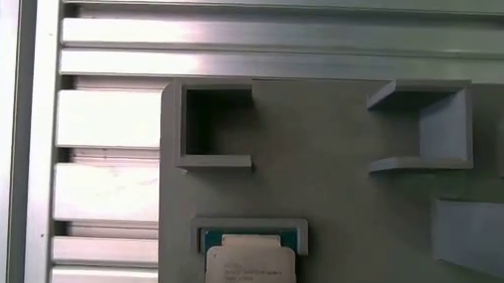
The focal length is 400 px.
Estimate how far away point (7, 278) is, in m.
0.21
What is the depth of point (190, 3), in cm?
21.4
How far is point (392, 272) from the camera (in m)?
0.20
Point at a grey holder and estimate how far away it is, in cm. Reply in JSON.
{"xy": [440, 102], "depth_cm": 18.2}
